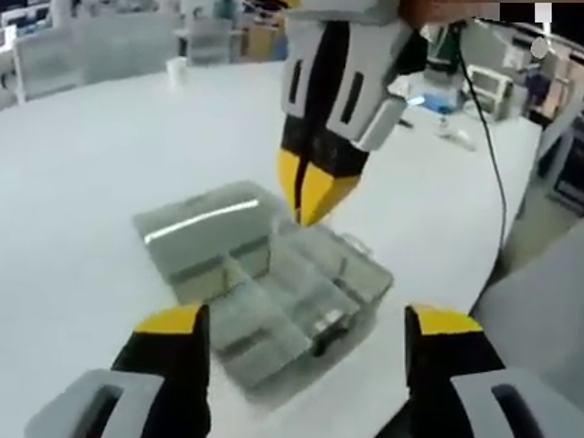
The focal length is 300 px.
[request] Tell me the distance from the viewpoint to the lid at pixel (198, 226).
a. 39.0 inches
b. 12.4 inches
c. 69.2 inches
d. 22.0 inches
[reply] b.
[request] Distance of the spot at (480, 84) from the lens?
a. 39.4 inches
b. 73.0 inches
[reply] a.
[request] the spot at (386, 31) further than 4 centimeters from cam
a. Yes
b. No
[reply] a.
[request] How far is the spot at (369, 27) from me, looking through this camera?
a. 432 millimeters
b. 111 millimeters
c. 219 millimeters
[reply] b.
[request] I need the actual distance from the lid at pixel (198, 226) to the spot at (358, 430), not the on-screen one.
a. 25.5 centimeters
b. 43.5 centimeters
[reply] a.
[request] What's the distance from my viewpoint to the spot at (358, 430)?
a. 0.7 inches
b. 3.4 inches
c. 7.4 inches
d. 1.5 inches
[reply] c.
